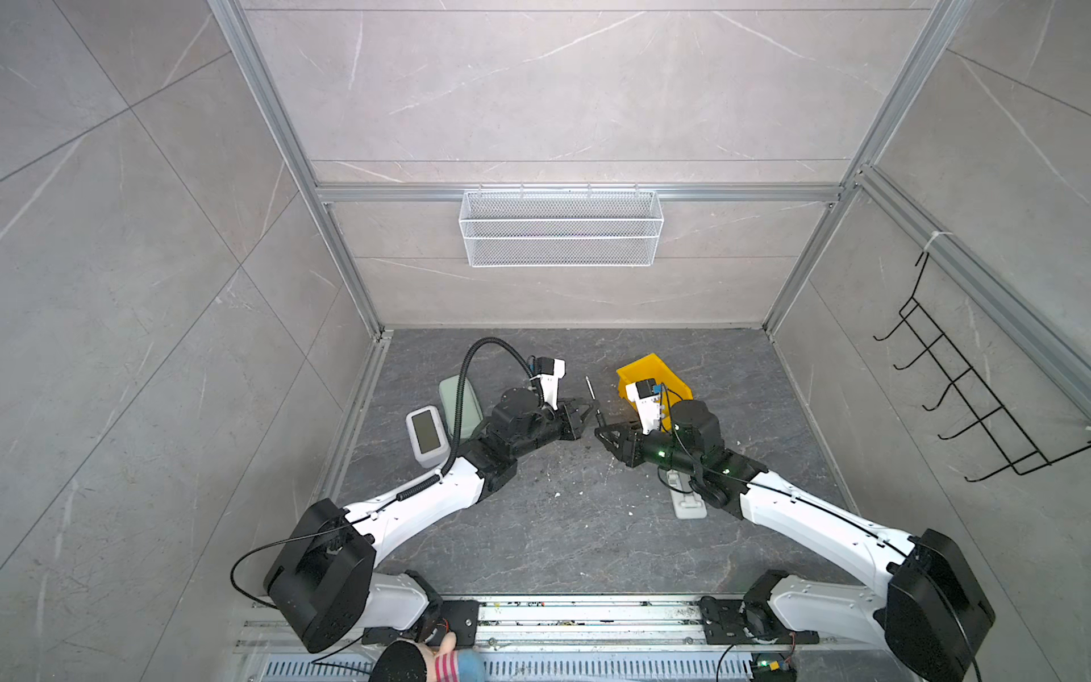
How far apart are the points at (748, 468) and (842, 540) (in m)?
0.15
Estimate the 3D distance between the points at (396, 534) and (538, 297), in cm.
82.9
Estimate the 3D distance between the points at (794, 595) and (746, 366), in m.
0.66
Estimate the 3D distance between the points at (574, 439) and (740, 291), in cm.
77.8
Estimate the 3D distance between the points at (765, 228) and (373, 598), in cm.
109.9
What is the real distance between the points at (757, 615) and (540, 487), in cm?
45.9
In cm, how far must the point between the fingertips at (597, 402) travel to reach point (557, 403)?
10.6
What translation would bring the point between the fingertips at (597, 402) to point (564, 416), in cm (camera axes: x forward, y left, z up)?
-8.5, 6.3, -1.4
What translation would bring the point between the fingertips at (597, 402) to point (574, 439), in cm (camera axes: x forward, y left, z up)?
-8.9, 4.8, -5.1
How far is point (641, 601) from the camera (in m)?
0.78
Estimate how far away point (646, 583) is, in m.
0.80
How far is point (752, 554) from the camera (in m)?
0.83
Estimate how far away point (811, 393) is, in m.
1.12
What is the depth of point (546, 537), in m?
0.85
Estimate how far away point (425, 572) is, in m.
0.81
